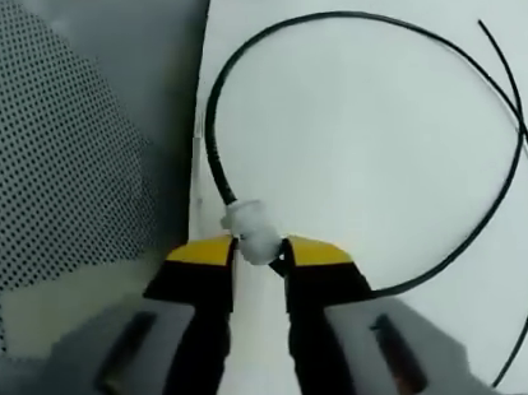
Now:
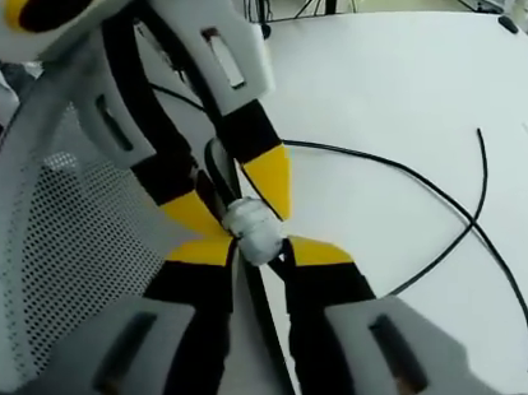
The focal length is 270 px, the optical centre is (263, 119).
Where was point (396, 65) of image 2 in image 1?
out of view
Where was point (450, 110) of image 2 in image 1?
[479, 27]
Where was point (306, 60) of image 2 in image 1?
out of view
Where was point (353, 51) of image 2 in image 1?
out of view
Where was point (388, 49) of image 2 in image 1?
out of view
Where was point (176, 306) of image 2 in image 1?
on the gripper
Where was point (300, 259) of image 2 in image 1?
on the gripper
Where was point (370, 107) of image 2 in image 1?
out of view
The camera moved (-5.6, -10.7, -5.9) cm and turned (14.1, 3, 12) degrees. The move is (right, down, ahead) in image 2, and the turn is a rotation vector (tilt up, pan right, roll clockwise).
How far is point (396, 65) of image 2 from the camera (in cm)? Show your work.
In image 1: out of view, so can't triangulate
Depth: about 48.0 cm
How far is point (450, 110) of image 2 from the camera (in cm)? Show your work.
In image 1: (479, 27)
Lens distortion: too large to triangulate
Depth: about 39.5 cm
